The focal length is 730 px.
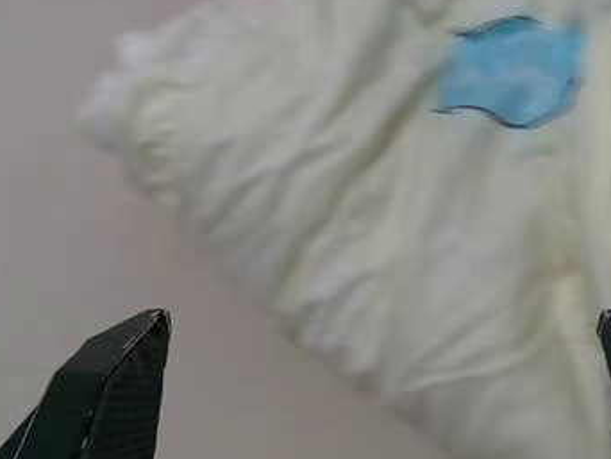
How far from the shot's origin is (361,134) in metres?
0.346

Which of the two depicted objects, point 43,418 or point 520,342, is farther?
point 520,342

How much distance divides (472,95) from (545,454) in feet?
0.560

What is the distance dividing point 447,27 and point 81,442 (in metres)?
0.345

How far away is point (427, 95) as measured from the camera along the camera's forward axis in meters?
0.361

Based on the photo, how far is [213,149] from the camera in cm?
35.3

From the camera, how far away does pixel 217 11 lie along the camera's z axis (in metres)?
0.377

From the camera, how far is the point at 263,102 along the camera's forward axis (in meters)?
0.350

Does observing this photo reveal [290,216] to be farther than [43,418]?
Yes

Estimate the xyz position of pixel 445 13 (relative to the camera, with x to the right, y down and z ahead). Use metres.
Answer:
(0.075, -0.115, 0.386)

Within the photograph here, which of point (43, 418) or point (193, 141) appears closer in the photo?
point (43, 418)

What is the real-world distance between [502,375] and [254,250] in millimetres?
134

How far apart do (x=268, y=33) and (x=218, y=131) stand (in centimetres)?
5.8

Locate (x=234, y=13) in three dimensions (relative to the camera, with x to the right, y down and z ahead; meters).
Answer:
(-0.036, -0.111, 0.375)

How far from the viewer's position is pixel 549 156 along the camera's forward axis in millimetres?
330

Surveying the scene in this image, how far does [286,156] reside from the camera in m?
0.344

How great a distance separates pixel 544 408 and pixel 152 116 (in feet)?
0.753

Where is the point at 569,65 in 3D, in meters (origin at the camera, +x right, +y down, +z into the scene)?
(0.126, -0.079, 0.344)

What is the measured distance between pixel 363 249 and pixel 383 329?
0.039 m

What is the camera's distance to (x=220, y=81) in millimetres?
356

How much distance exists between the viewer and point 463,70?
36.5 centimetres
